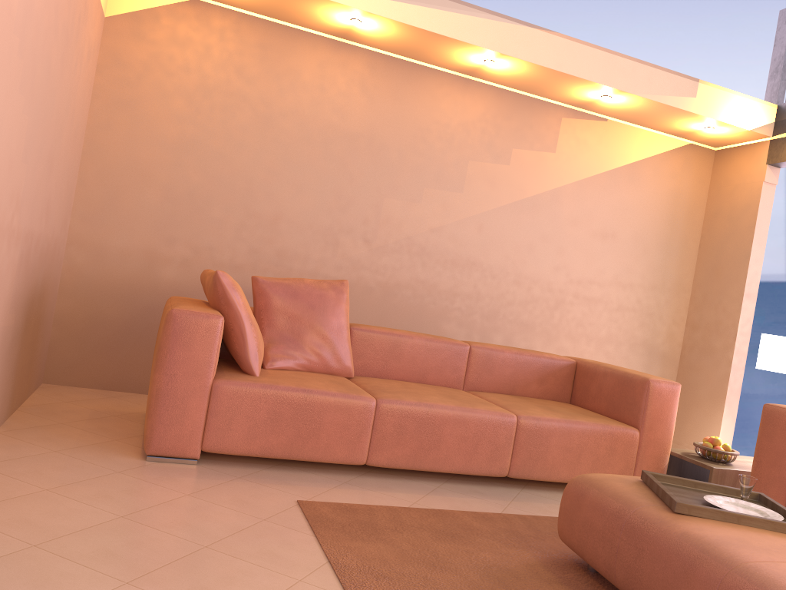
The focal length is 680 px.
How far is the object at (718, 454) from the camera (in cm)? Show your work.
Opposite edges: (693, 444), (739, 454)
Physical size ≈ 26.3 cm
Size in the image = √((739 − 693)² + (454 − 444)²) = 47 px
Depth = focal length × physical size ÷ size in the image = 680 × 26.3 ÷ 47 = 380.5 cm
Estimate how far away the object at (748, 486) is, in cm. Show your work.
Opposite edges: (747, 474), (747, 500)
Physical size ≈ 9.4 cm
Size in the image = 500 − 474 = 26 px
Depth = focal length × physical size ÷ size in the image = 680 × 9.4 ÷ 26 = 245.8 cm
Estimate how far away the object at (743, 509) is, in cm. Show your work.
Opposite edges: (703, 497), (783, 517)
Physical size ≈ 27.3 cm
Size in the image = √((783 − 703)² + (517 − 497)²) = 82 px
Depth = focal length × physical size ÷ size in the image = 680 × 27.3 ÷ 82 = 226.4 cm
